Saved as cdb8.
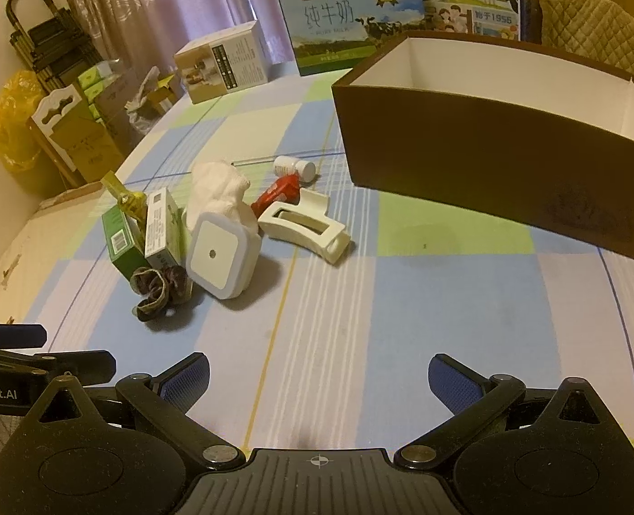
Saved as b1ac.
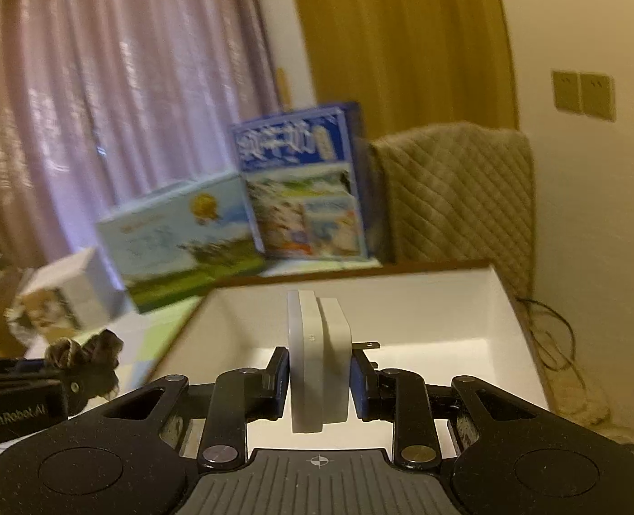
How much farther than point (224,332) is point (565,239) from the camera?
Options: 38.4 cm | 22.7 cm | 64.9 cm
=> 22.7 cm
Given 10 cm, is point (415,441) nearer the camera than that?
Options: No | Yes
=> Yes
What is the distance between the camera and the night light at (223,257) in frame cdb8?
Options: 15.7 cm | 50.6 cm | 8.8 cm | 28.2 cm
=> 28.2 cm
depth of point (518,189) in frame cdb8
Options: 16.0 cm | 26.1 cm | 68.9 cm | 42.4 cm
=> 26.1 cm
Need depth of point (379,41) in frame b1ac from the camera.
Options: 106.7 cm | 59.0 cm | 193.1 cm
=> 59.0 cm
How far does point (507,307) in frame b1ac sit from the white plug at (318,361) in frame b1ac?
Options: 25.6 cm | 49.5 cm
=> 25.6 cm
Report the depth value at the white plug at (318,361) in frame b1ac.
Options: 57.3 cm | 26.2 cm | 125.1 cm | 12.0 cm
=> 12.0 cm
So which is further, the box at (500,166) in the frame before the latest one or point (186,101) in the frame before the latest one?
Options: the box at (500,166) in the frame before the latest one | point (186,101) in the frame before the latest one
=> point (186,101) in the frame before the latest one
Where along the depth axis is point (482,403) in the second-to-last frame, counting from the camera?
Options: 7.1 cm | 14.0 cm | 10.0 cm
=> 7.1 cm
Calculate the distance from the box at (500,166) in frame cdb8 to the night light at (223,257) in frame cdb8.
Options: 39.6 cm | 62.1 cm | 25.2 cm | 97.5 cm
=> 25.2 cm
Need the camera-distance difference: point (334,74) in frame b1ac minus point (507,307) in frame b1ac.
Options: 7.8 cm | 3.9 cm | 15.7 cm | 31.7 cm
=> 31.7 cm
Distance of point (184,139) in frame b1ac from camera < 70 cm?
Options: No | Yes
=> No
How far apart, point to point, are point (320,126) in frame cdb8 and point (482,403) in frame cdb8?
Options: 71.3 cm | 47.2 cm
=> 47.2 cm
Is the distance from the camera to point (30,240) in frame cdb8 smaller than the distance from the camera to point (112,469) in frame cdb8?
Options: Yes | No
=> No
